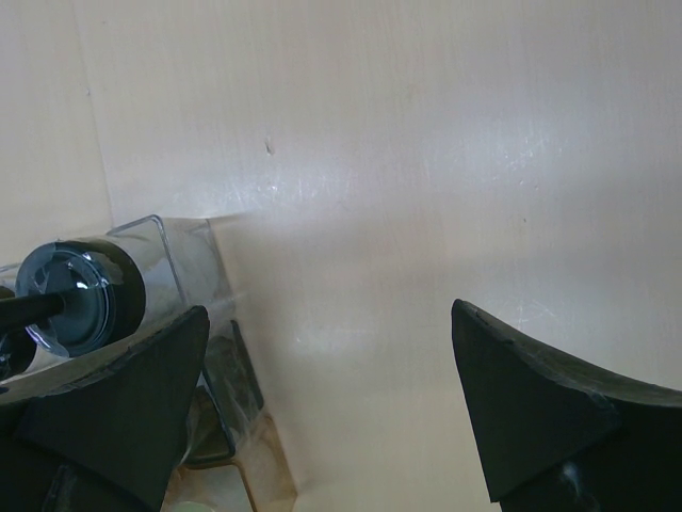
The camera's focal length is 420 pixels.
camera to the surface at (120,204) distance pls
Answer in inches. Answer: 12.8 inches
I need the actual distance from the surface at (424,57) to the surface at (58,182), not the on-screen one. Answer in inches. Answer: 11.7 inches
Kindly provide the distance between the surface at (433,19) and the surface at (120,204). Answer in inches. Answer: 10.3 inches
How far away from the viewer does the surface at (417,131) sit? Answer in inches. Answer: 10.9 inches
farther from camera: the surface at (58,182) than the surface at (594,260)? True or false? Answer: true
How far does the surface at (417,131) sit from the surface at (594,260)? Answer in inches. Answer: 5.6 inches
